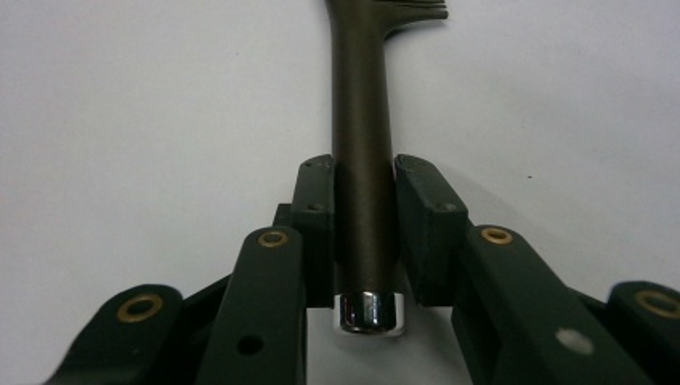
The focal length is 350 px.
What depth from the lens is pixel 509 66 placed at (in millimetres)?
124

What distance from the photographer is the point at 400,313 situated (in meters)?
0.081

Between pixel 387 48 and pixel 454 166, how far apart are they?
0.054m

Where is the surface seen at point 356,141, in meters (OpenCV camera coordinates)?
(0.005, -0.014, 0.095)

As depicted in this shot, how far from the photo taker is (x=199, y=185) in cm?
12.2

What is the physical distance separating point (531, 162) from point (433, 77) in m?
0.045

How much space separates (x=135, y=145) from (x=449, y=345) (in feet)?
0.423

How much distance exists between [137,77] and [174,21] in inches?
1.25

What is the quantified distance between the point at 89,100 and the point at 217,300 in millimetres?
125

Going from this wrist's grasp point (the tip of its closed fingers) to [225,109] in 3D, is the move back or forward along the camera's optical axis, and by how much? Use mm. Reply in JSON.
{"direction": "forward", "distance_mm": 20}

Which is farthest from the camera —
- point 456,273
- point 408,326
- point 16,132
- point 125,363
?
point 16,132

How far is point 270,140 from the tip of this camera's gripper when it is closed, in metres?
0.044

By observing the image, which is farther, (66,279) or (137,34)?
(137,34)

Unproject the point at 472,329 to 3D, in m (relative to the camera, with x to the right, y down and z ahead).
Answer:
(0.027, 0.027, 0.069)

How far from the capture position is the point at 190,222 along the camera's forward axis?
11.7 centimetres

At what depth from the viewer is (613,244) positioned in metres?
0.097

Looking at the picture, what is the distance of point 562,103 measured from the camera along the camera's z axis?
11.6cm

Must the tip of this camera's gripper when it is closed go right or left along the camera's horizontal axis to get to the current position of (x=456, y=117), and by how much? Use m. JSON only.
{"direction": "right", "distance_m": 0.031}

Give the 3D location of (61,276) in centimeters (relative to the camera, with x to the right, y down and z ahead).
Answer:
(-9.3, 2.8, 11.6)

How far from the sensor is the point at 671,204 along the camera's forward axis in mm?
99

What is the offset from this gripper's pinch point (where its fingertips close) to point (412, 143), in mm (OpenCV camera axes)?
(16, -23, 4)

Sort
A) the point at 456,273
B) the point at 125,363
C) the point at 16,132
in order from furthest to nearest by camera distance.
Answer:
1. the point at 16,132
2. the point at 456,273
3. the point at 125,363

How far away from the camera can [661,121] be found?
4.30 inches

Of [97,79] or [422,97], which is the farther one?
[97,79]

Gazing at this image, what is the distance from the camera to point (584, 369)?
0.043m

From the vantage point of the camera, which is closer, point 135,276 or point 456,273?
point 456,273

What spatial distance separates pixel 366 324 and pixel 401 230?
0.024 metres
